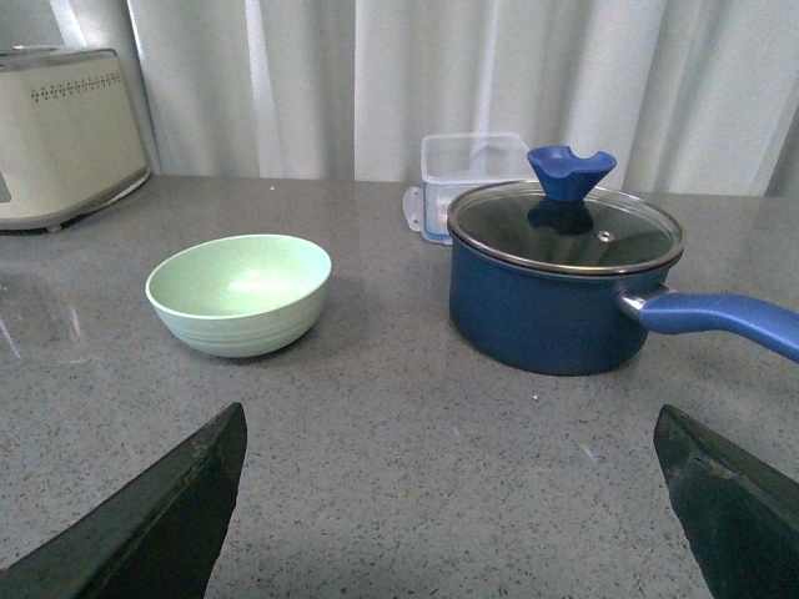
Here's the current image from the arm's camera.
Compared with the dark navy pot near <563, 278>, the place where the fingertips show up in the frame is lower.
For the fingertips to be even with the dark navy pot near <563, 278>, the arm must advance 196 mm.
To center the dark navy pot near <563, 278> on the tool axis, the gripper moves 91 mm right and 68 mm down.
